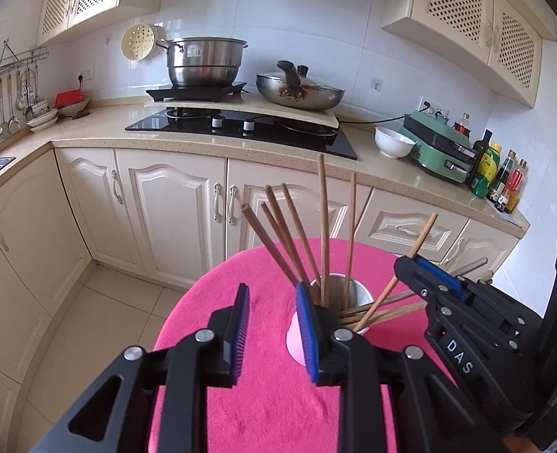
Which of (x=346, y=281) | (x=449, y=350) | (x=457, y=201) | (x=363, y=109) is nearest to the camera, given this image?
(x=449, y=350)

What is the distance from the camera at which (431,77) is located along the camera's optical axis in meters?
0.80

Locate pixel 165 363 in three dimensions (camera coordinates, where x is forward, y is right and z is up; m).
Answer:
(0.068, -0.041, -0.049)

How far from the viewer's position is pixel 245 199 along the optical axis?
0.69 meters

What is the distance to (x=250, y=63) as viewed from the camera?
2.948ft

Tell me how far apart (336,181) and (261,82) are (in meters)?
0.41

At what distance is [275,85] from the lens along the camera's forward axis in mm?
630

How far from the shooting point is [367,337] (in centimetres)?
31.1

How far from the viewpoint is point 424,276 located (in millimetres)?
136

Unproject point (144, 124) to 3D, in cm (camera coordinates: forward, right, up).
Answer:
(67.0, -46.3, 35.7)

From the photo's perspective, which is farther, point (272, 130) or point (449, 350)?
point (272, 130)

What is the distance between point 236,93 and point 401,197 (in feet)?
2.39

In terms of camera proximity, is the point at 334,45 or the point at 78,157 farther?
the point at 334,45

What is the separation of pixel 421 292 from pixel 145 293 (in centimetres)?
121.5

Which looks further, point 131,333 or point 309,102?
point 131,333

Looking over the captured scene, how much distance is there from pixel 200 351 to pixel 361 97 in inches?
45.46

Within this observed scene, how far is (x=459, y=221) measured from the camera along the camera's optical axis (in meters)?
0.63

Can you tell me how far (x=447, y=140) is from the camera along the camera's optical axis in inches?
23.75

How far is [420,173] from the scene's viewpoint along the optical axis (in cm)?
69.4

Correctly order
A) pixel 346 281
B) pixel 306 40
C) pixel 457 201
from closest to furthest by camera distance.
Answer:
pixel 346 281, pixel 457 201, pixel 306 40

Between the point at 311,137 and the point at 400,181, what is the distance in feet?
1.01

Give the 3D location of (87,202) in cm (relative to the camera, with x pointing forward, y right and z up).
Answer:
(76.8, -81.7, 10.9)

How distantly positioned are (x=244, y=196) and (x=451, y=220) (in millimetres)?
678
